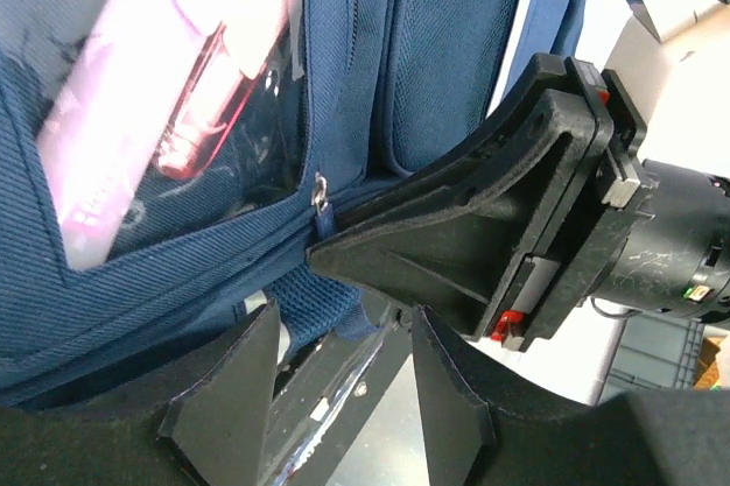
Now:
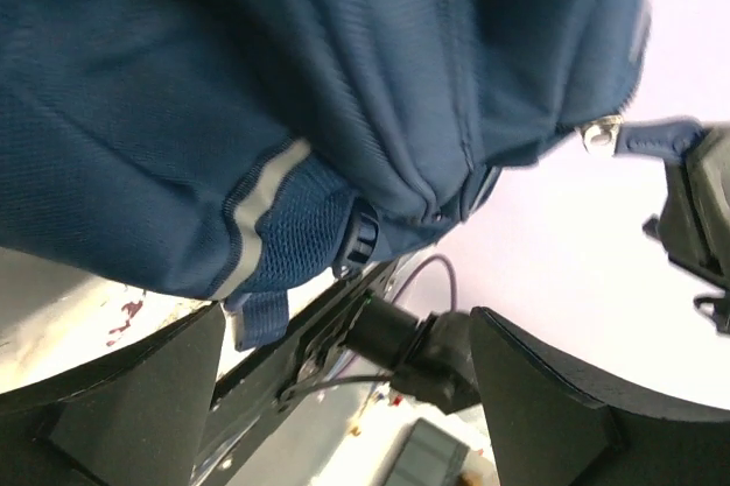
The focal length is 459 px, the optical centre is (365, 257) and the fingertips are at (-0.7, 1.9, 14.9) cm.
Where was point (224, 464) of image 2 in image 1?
[359, 391]
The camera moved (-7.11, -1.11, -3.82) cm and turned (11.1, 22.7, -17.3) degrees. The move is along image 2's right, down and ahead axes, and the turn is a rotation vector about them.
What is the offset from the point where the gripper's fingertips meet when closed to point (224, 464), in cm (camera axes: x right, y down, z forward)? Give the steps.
Same point in image 1: (359, 391)
Lens distortion: small
Without the rotation = (359, 391) rotated by (-11.1, -22.7, 17.3) degrees = (93, 476)
Shift in x = 93 - 224 = -131 px
Pixels from centre = 93 - 365 = -272 px
Depth = (focal length · move right - pixels from centre · move ahead) / shift = (459 · (-7.11) - (-272) · (-3.82)) / (-131) = (-3263.49 - 1039.04) / (-131) = -4302.53 / (-131) = 32.8 cm
Right of the camera ≈ -10.2 cm
Down from the camera ≈ 15.0 cm
From the fingertips = (right, down, depth) - fingertips = (-10.2, 15.0, 32.8) - (-0.7, 1.9, 14.9) = (-9.5, 13.1, 17.9) cm
Between the fingers? no
